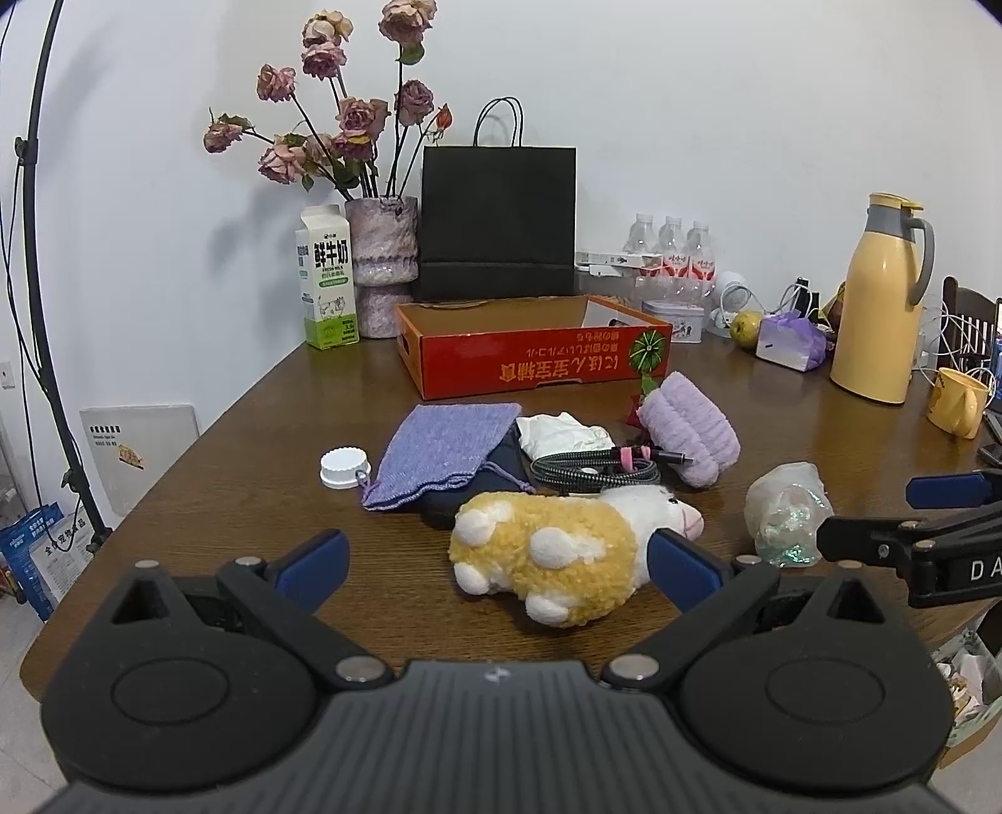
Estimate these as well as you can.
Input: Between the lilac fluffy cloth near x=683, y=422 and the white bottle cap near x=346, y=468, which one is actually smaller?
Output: the white bottle cap
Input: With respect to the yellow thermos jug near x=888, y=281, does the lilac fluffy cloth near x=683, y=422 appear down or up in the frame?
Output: down
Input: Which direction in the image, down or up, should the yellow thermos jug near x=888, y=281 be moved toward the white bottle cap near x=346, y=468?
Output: down
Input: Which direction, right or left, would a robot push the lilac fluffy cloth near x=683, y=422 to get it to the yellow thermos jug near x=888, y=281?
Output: right
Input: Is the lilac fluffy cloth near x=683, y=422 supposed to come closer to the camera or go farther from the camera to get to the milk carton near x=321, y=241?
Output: farther
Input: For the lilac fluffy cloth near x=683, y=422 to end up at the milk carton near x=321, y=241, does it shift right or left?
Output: left
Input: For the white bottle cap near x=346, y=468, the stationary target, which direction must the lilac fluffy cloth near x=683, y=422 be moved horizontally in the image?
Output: left
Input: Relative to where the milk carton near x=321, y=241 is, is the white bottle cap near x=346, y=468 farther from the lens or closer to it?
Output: closer
